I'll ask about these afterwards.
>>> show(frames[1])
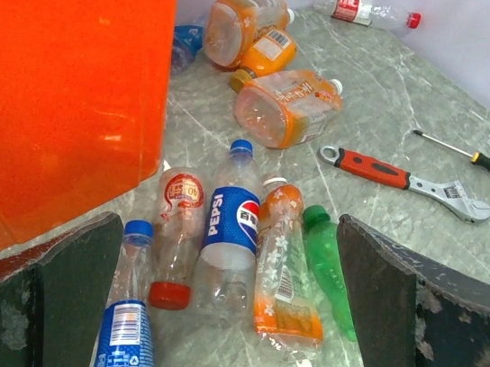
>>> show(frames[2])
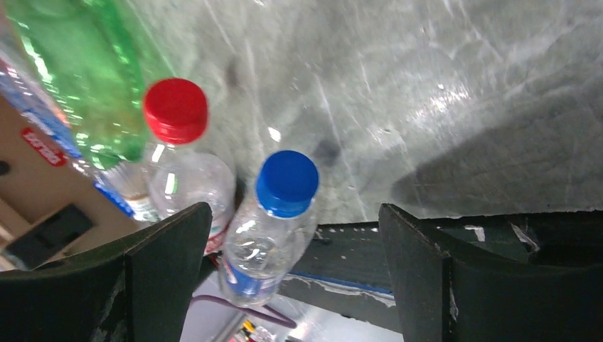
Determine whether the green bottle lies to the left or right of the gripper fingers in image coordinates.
left
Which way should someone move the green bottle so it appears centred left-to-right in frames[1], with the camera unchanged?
left
